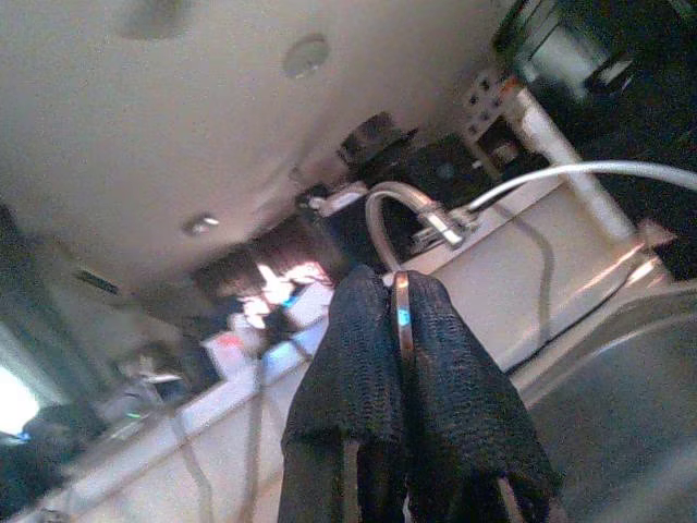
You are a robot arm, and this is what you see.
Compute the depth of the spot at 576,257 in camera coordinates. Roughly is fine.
0.72 m.
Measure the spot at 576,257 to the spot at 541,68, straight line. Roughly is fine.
0.30 m.
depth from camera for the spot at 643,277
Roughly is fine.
0.66 m.
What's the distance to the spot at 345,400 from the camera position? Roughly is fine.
0.06 m.
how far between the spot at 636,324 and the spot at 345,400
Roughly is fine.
0.64 m.
